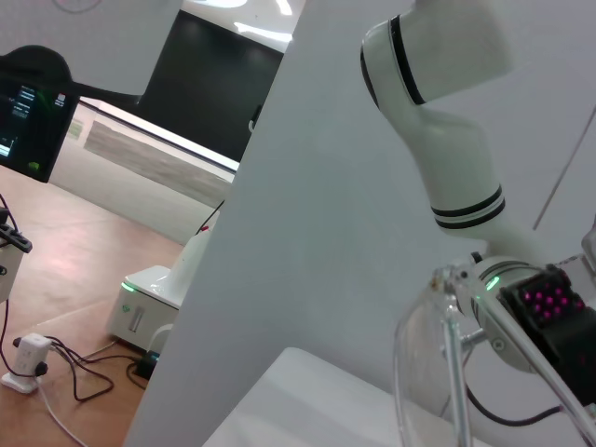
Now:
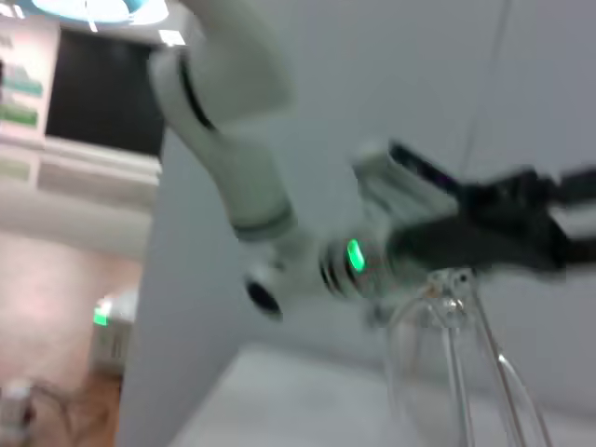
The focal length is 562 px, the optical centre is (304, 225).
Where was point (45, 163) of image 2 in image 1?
[96, 125]
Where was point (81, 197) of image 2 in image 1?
[126, 167]
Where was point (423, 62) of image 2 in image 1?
[526, 106]
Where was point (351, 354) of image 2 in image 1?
[389, 377]
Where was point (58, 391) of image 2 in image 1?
[72, 349]
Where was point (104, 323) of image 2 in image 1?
[130, 293]
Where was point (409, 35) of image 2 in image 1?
[517, 77]
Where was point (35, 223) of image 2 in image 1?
[79, 182]
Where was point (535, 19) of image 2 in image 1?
out of view
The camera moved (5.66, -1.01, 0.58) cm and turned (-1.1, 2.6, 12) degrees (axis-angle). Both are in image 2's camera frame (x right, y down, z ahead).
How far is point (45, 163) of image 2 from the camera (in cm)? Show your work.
In image 1: (96, 125)
Lens distortion: small
With the camera's turn undone = (96, 125) rotated by (1.1, -2.6, -12) degrees = (48, 161)
Shift in x = 48 - 45 = 3 px, too small to triangulate
Depth: about 623.8 cm
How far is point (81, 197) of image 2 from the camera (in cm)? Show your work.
In image 1: (126, 167)
Lens distortion: small
With the camera's turn undone = (126, 167) rotated by (1.1, -2.6, -12) degrees = (88, 197)
Shift in x = 88 - 81 = 7 px, too small to triangulate
Depth: about 571.7 cm
